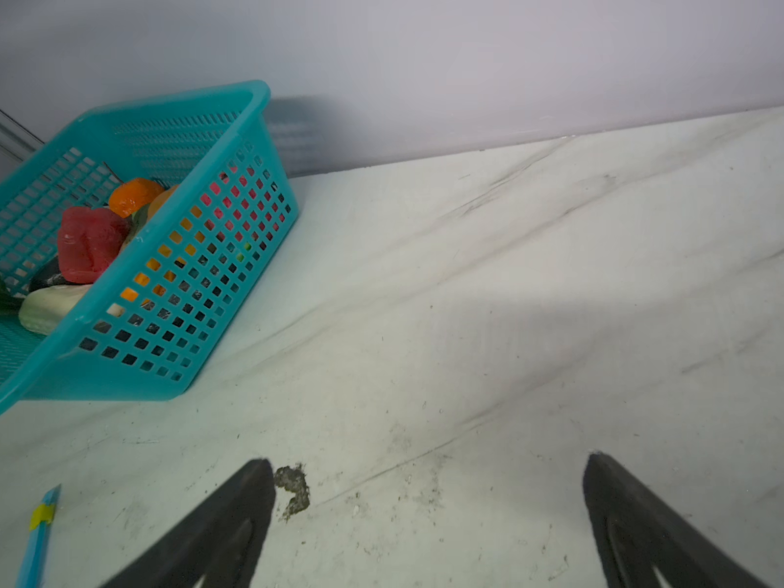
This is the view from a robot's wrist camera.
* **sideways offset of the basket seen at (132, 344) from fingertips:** 18.8 cm to the left
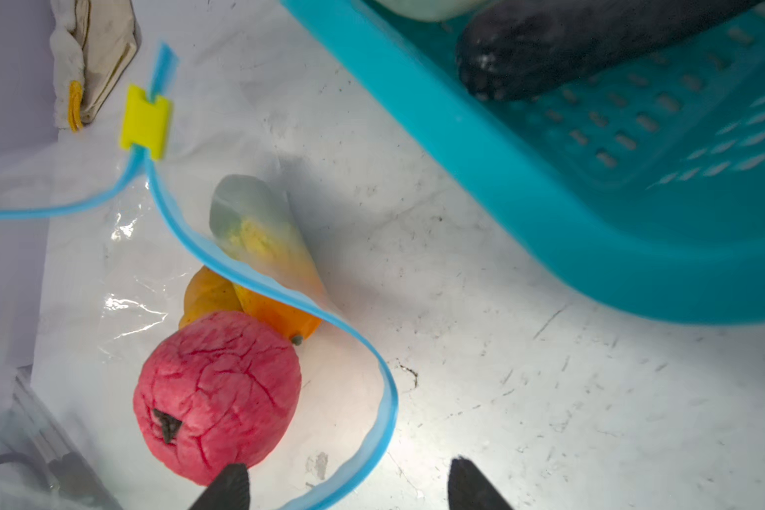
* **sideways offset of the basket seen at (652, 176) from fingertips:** 13.0 cm to the right
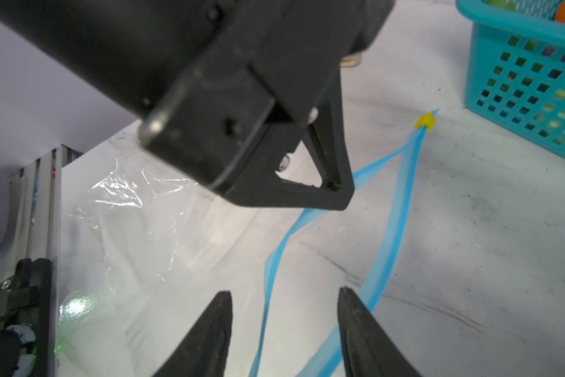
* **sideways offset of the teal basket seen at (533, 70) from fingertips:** 19.1 cm to the right
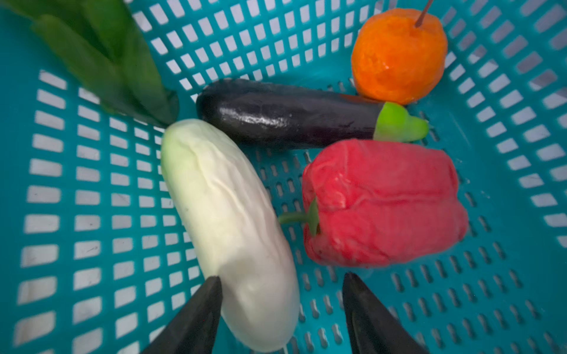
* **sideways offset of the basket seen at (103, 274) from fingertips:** 7.4 cm to the left
